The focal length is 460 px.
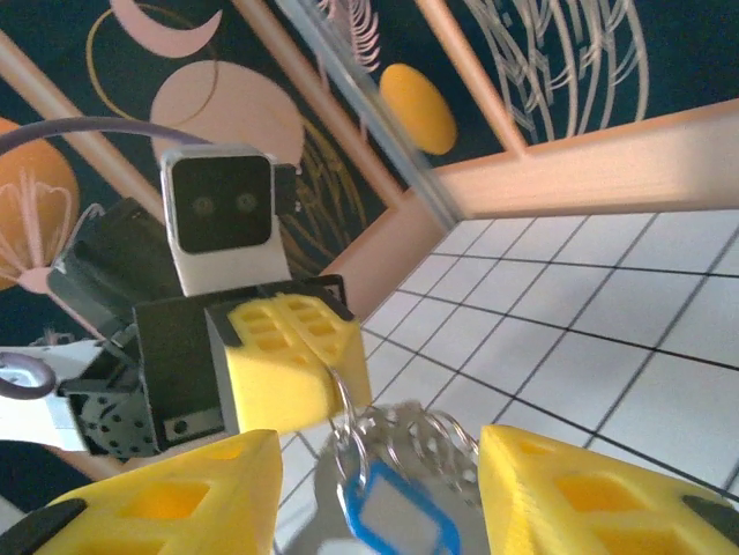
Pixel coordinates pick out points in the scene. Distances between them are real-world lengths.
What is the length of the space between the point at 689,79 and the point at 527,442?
1.711ft

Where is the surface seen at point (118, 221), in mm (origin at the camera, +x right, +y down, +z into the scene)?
(-147, -36, 266)

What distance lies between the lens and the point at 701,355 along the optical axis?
385mm

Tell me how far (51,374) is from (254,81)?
63.7cm

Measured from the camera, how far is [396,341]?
72.3cm

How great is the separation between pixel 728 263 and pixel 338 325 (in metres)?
0.448

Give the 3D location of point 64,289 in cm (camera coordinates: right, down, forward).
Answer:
(-18.2, 0.4, 26.9)

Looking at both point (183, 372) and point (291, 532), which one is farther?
point (291, 532)

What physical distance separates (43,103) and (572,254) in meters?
0.785

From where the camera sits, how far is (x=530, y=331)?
1.786 feet

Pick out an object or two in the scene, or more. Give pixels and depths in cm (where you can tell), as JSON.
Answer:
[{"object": "keyring", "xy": [433, 439]}, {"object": "blue key", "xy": [398, 524], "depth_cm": 12.8}]

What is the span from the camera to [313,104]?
833mm

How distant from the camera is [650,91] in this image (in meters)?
0.484

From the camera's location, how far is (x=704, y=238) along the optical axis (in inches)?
18.78

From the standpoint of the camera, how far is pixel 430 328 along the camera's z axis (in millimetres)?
690

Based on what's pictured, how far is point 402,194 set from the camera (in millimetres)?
923

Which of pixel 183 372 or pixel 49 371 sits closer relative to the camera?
pixel 183 372

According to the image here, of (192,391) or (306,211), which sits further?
(306,211)
